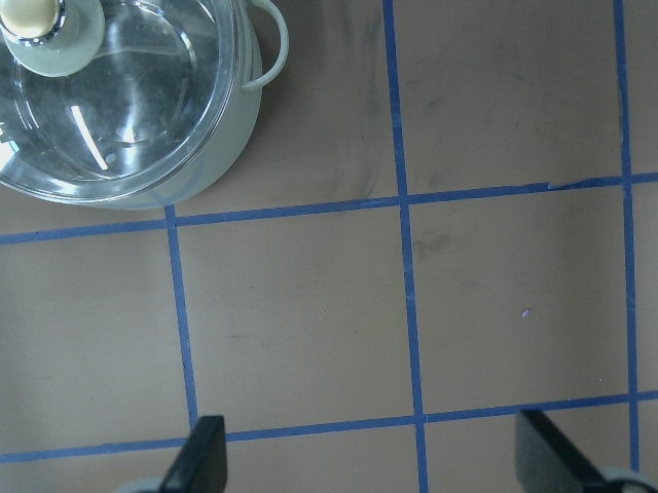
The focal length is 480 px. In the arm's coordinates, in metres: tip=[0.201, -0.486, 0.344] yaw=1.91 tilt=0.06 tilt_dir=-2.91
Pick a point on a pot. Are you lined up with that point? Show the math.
Pot: at (131, 97)
Where the gripper would land: (342, 289)
Gap right in the picture ≈ -0.185 m
Gap up in the picture ≈ 0.184 m
Picture right, in the arm's axes = (cos(yaw), sin(yaw)) = (cos(1.91), sin(1.91)) = (-0.333, 0.943)
Picture up, in the arm's axes = (-sin(yaw), cos(yaw)) = (-0.943, -0.333)
Move = gap right × picture right + gap up × picture up = -0.185 × (-0.333, 0.943) + 0.184 × (-0.943, -0.333) = (-0.112, -0.236) m
Goal = tip + move = (0.201, -0.486) + (-0.112, -0.236) = (0.089, -0.722) m
Length of the move = √((-0.112)² + (-0.236)²) = 0.261 m
Lined up (within 0.02 m)? 0.261 ≥ 0.02, so no
